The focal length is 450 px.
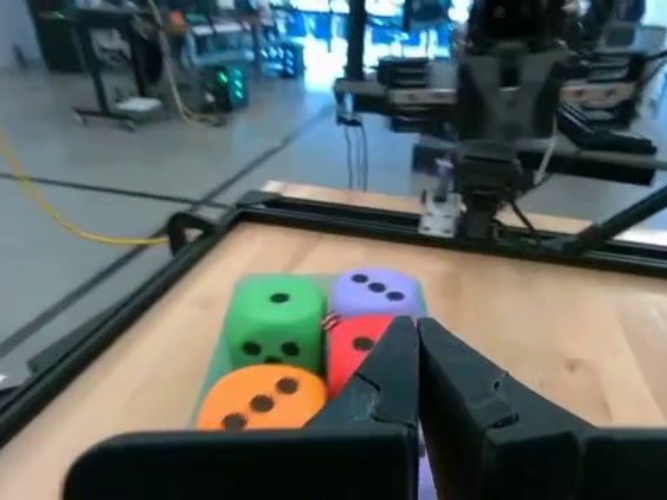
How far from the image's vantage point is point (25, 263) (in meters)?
2.259

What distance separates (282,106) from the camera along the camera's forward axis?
519.5 cm

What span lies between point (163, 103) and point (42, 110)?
1182mm

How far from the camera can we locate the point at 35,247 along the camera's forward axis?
7.849 feet

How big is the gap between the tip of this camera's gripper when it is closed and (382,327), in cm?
26.6

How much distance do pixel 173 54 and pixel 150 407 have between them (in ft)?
15.932

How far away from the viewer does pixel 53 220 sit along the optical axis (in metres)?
2.663

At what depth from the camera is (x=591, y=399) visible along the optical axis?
40.4 centimetres

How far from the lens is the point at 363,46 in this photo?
105.9 cm

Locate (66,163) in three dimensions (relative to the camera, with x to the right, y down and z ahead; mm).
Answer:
(-1945, -635, 3465)

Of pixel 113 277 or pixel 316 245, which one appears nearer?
pixel 316 245

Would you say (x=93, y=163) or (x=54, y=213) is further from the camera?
(x=93, y=163)

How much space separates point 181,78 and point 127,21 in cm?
69.3

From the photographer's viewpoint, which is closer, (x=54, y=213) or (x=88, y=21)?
(x=54, y=213)

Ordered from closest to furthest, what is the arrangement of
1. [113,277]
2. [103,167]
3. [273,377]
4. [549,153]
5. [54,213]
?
[273,377] → [549,153] → [113,277] → [54,213] → [103,167]

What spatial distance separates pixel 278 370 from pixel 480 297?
1.040 ft

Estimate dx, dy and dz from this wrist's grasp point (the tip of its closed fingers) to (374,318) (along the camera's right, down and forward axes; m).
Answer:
(0.016, 0.038, 0.272)

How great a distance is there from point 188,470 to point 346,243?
634 mm

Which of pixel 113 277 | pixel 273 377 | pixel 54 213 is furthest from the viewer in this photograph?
pixel 54 213

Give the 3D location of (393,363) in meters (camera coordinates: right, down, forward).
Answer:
(0.011, 0.020, 0.080)

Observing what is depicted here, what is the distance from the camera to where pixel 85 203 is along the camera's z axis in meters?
2.873

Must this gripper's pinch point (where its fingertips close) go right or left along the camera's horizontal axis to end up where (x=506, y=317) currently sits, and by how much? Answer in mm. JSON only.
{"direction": "right", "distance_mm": 185}

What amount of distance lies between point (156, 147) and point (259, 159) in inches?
34.76

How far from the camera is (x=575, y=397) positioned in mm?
405

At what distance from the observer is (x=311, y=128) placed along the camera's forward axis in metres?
4.471

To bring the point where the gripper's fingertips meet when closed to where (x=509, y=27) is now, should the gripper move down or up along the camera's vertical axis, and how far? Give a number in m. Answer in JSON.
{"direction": "up", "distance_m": 0.180}

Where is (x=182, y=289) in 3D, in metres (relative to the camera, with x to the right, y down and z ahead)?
(-0.181, 0.048, 0.562)
